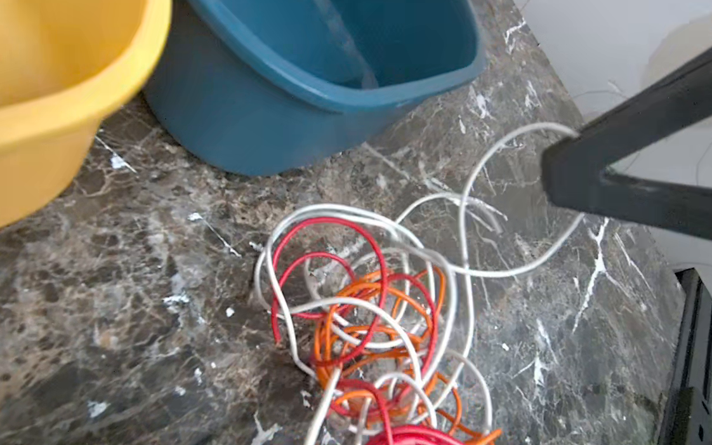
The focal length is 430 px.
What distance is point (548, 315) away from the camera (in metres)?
0.297

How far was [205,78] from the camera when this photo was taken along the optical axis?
0.126 meters

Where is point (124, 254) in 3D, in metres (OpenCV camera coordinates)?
(-0.077, 0.010, 0.132)

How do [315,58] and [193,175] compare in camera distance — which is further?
[315,58]

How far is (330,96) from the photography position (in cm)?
12.4

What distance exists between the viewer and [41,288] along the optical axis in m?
0.112

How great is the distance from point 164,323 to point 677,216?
16.2 centimetres

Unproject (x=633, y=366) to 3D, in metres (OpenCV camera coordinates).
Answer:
(0.208, 0.104, 0.350)

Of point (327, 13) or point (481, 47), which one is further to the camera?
point (327, 13)

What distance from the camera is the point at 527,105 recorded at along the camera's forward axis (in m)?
0.421

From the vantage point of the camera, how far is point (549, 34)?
1.878 ft

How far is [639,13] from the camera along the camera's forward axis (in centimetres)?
52.3

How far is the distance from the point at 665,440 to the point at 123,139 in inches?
15.74

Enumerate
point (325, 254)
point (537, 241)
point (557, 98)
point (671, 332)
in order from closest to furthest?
1. point (325, 254)
2. point (537, 241)
3. point (671, 332)
4. point (557, 98)

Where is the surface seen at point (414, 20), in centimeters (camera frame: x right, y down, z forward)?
(2.8, -9.7, 23.8)

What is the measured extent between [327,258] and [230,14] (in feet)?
0.343

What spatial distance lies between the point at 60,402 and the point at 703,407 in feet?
1.503

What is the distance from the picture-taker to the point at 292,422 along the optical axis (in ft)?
0.483

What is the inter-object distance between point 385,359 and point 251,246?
69 mm

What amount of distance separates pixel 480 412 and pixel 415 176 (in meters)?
0.125

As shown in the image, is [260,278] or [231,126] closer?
[231,126]

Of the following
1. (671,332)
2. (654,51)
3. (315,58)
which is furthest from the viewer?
(654,51)

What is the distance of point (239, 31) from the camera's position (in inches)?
4.34
